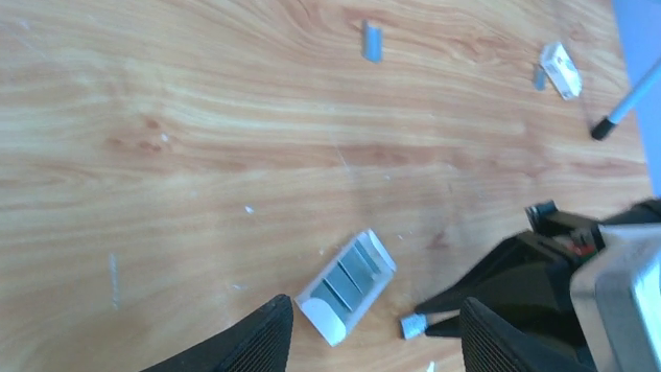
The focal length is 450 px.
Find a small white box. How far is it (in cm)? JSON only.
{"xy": [558, 64], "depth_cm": 47.3}
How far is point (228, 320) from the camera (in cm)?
21.5
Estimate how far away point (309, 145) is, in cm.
26.1
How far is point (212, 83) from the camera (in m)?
0.227
